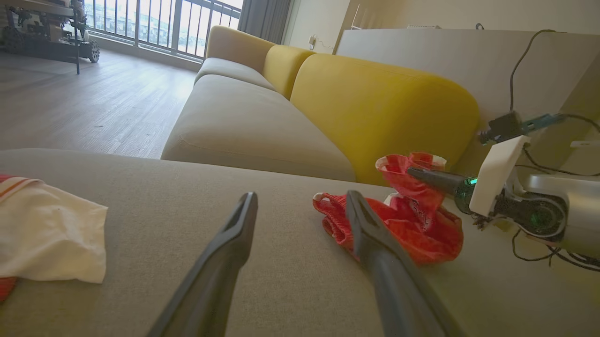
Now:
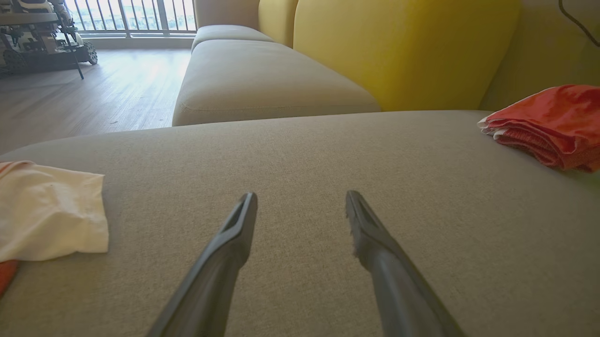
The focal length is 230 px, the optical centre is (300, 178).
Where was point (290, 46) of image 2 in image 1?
[288, 98]
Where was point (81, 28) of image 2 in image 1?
[92, 24]
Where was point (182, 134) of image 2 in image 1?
[179, 174]
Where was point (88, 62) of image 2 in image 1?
[88, 58]
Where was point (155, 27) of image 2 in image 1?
[165, 41]
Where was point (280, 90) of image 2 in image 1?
[271, 143]
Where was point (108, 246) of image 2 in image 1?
[104, 278]
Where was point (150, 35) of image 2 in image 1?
[157, 49]
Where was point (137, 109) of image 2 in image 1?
[126, 118]
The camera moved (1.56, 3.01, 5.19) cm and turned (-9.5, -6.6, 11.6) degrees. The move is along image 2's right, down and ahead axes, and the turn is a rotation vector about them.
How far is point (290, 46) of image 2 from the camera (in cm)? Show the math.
In image 1: (288, 98)
Lens distortion: small
Corrected for the turn = (288, 98) rotated by (9.5, 6.6, -11.6) degrees = (293, 55)
Parallax in y = 55 − 46 = 9 px, too small to triangulate
Estimated depth ≈ 155.5 cm
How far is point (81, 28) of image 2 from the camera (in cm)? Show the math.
In image 1: (92, 24)
Lens distortion: too large to triangulate
Estimated depth ≈ 282.2 cm
